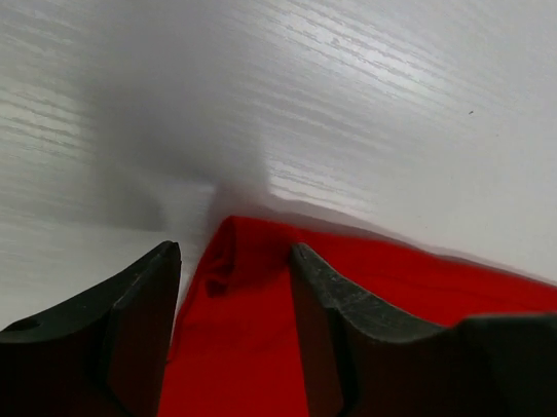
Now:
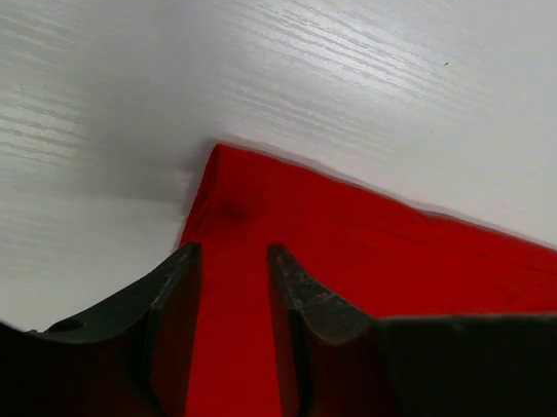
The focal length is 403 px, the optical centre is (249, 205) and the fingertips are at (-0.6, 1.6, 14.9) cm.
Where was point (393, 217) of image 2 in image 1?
[406, 261]
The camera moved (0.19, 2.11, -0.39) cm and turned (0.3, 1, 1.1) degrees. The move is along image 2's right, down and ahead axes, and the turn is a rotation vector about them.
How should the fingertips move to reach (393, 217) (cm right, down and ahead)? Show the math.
Same point in image 1: (406, 261)
Lens distortion: small
Corrected for the turn = (406, 261) rotated by (-0.3, -1, -1.1) degrees = (399, 260)
Shift in y = 260 - 217 = 43 px
Pixels from centre = 260 - 205 = 55 px
Depth = (focal length * move down - pixels from centre * move ahead) / shift = (403 * 2.11 - 55 * (-0.39)) / 43 = (850.33 - (-21.45)) / 43 = 871.78 / 43 = 20.3 cm
Right of the camera = (x - centre x) * depth / focal length = (393 - 249) * 20.3 / 403 = 7.3 cm
Down from the camera = (y - centre y) * depth / focal length = (217 - 205) * 20.3 / 403 = 0.6 cm
From the fingertips = (right, down, depth) - fingertips = (7.3, 0.6, 20.3) - (-0.6, 1.6, 14.9) = (7.9, -1.0, 5.4) cm
Is that point where the fingertips would close? no
